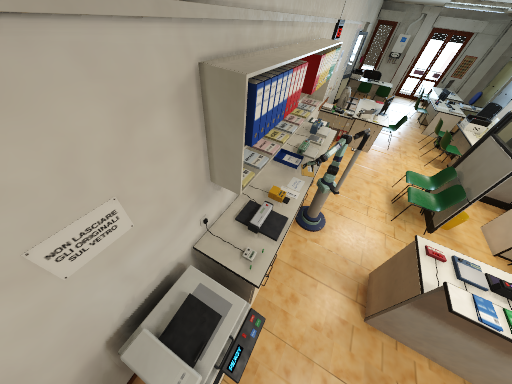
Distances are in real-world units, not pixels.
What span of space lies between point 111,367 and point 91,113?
1597 millimetres

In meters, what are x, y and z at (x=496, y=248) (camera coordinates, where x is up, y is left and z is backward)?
(-0.853, -3.630, -2.788)

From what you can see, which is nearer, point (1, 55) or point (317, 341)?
point (1, 55)

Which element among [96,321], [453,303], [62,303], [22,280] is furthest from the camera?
[453,303]

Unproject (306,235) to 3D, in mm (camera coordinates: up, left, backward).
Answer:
(-643, -746, -2730)

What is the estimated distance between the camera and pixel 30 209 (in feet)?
1.778

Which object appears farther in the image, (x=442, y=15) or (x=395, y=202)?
(x=442, y=15)

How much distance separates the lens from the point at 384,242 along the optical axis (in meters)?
2.776

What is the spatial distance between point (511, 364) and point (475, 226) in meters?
2.717

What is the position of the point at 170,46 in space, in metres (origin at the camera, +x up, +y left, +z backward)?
(0.560, 0.329, -0.712)

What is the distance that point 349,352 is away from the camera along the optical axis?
1820 mm

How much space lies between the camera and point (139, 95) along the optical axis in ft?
2.242

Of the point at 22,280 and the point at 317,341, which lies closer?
the point at 22,280

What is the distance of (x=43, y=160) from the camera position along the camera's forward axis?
524 millimetres

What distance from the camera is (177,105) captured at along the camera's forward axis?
2.782 ft

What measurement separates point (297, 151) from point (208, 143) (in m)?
1.749

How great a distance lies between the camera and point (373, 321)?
6.300 feet

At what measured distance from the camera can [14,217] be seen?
51.9 cm

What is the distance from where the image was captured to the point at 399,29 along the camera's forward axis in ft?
24.126

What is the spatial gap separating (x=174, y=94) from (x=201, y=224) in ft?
3.222

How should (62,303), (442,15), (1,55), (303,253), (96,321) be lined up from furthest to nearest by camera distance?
(442,15)
(303,253)
(96,321)
(62,303)
(1,55)

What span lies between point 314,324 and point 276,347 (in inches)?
18.24

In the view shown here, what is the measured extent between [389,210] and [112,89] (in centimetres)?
393.7
